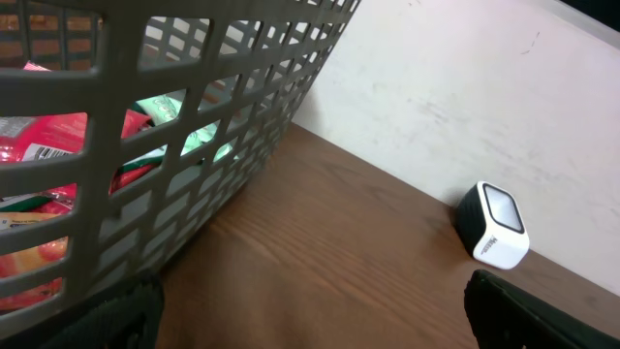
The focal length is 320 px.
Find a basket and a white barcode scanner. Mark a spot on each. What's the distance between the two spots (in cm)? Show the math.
Basket: at (246, 62), depth ~ 13.5 cm
White barcode scanner: at (489, 227), depth ~ 47.5 cm
Gap across the image ~ 32.4 cm
Depth gap = 47.5 - 13.5 = 34.0 cm
Straight-line distance = sqrt(gap across the image**2 + depth gap**2) = sqrt(32.4**2 + 34.0**2) = 47.0 cm
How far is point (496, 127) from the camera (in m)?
0.547
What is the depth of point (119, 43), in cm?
6.9
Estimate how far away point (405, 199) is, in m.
0.564
